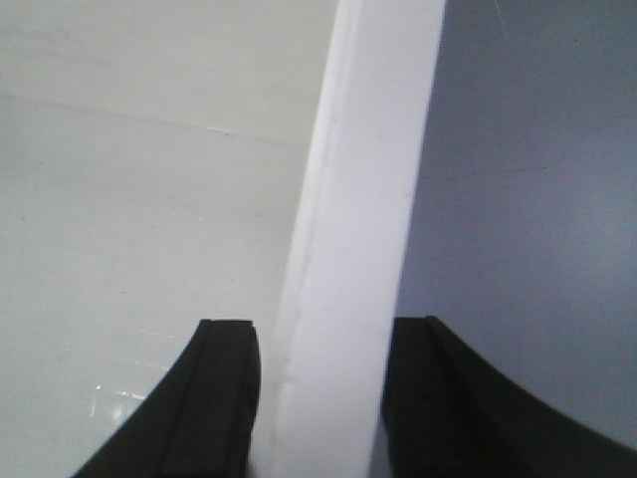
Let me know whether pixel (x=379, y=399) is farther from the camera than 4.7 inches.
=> no
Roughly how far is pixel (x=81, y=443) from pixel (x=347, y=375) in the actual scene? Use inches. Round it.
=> 10 inches
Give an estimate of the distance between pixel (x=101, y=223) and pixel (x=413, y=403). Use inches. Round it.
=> 11 inches
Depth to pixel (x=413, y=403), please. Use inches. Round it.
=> 3 inches
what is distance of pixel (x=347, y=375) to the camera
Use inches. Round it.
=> 3 inches
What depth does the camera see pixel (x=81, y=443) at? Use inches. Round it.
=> 11 inches
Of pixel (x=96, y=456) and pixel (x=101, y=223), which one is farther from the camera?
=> pixel (x=101, y=223)
